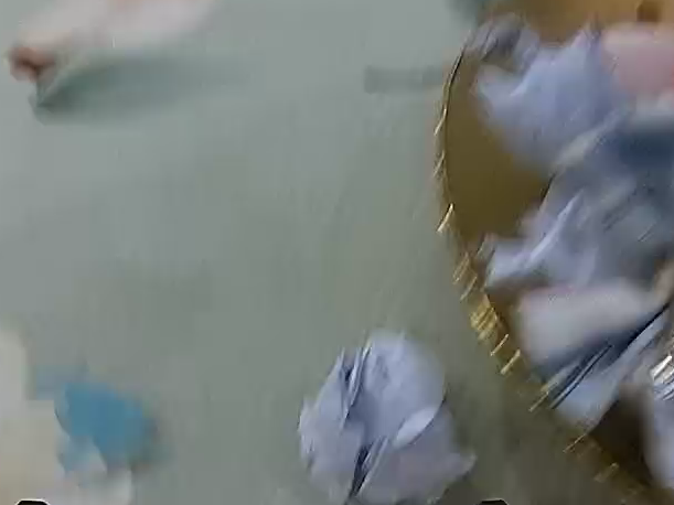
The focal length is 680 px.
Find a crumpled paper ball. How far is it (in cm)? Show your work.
Position in the image: (382, 437)
Edges: (347, 349), (405, 503)
Size in pixels = √((405 - 347)² + (503 - 349)²) = 165 px
Real size ≈ 5.0 cm
Distance from the camera = focal length · real size / size in pixels = 680 · 5.0 / 165 = 20.6 cm
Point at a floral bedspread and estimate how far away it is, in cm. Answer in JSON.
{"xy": [227, 236], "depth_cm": 29.2}
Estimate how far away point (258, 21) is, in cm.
36.3
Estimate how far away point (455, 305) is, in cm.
24.3
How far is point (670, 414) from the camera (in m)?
0.14
